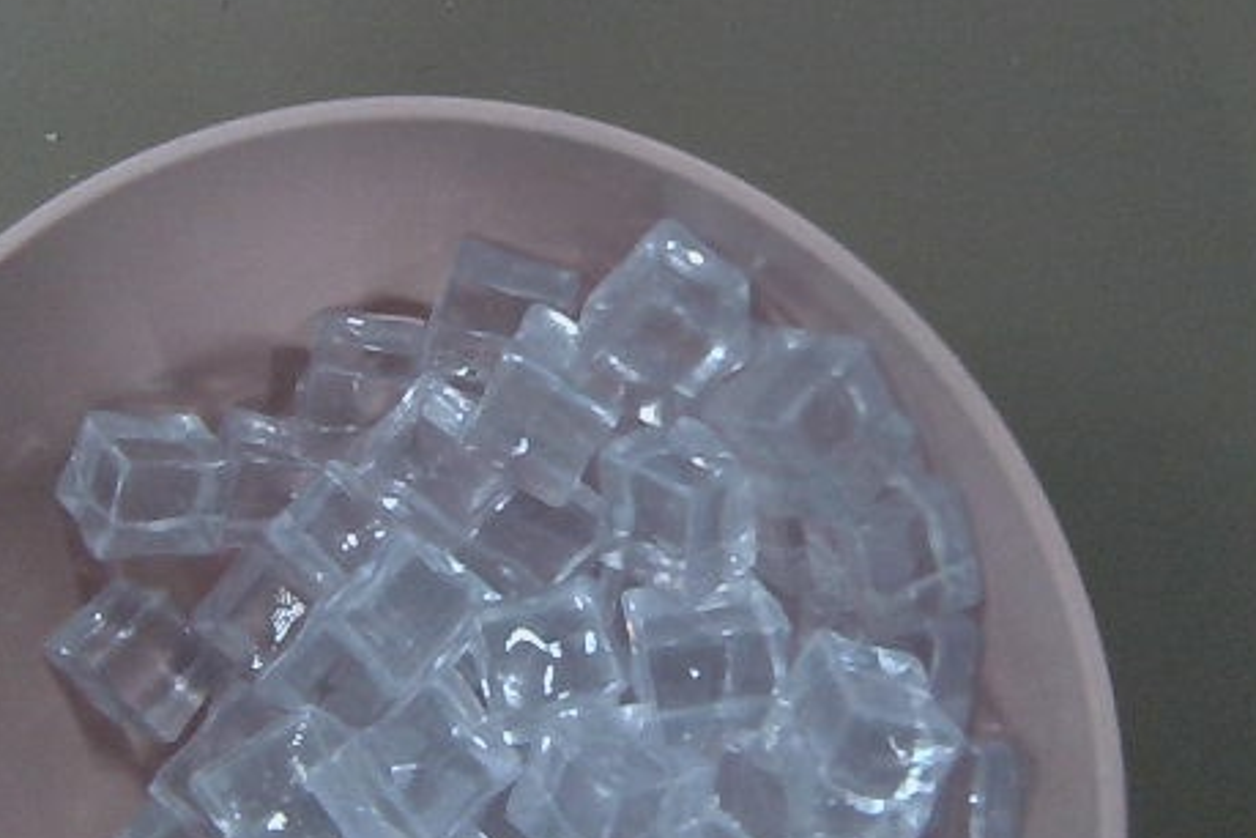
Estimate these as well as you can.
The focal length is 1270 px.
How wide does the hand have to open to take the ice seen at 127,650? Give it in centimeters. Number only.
2.8
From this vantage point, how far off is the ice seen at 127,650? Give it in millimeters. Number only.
232
